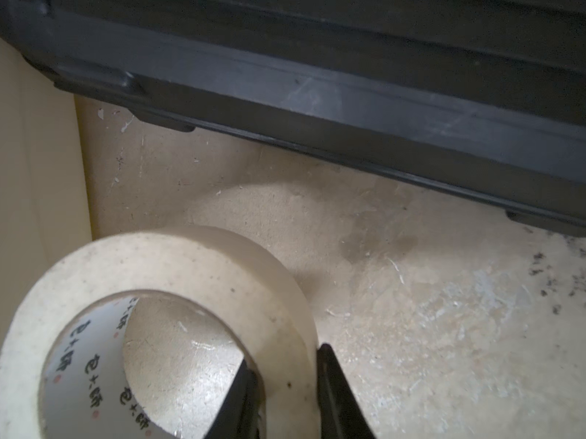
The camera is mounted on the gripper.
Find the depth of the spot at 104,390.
About 4.1 inches

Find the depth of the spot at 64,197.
About 5.7 inches

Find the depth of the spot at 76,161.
About 6.3 inches

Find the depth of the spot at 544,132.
About 3.3 inches

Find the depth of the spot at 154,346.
About 6.8 inches

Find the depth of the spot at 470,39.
About 3.3 inches

